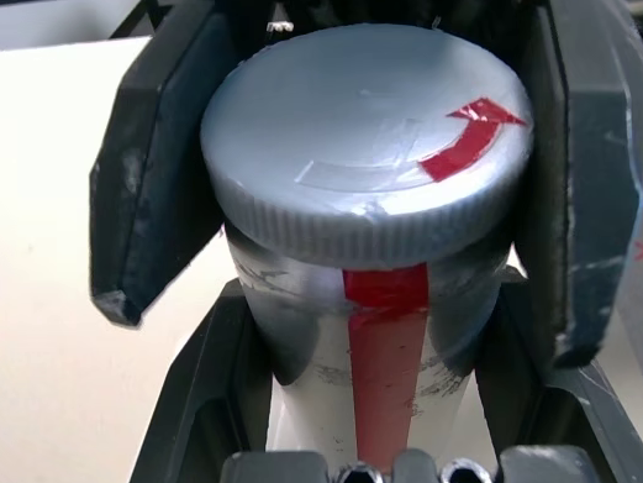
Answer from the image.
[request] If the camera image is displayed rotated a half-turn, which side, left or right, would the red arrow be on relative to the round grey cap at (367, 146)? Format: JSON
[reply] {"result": "left"}
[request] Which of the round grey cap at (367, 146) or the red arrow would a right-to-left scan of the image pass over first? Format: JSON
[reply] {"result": "the red arrow"}
